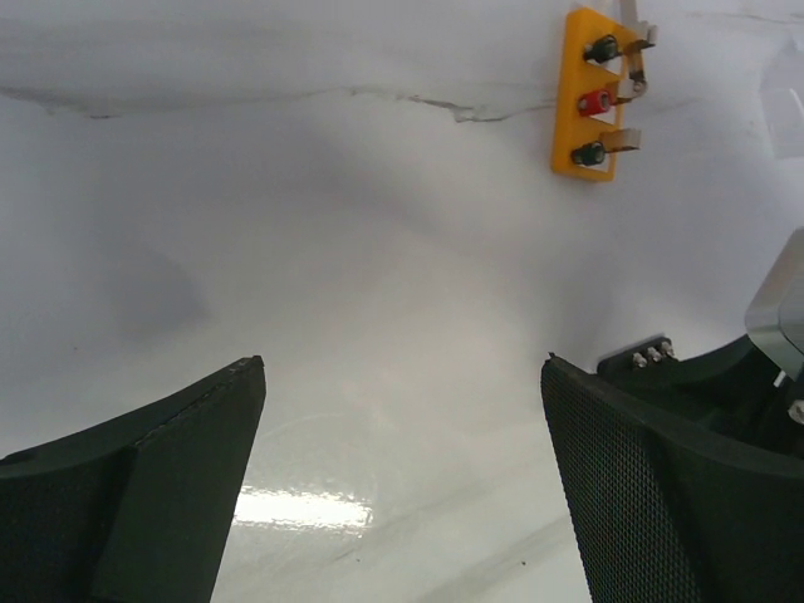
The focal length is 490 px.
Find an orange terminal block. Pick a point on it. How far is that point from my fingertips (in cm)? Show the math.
Where the fingertips would meet: at (381, 362), depth ≈ 15.0 cm
Orange terminal block: at (587, 141), depth ≈ 24.0 cm
Ahead = object depth − fingertip depth = 24.0 − 15.0 = 9.0 cm
Right of the fingertips ≈ 9.7 cm
Down from the fingertips ≈ -9.7 cm
Straight-line distance = √(ahead² + right² + down²) = √(9.0² + 9.7² + (-9.7)²) = 16.4 cm
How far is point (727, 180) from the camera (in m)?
0.334
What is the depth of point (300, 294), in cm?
18.2
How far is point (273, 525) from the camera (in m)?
0.189
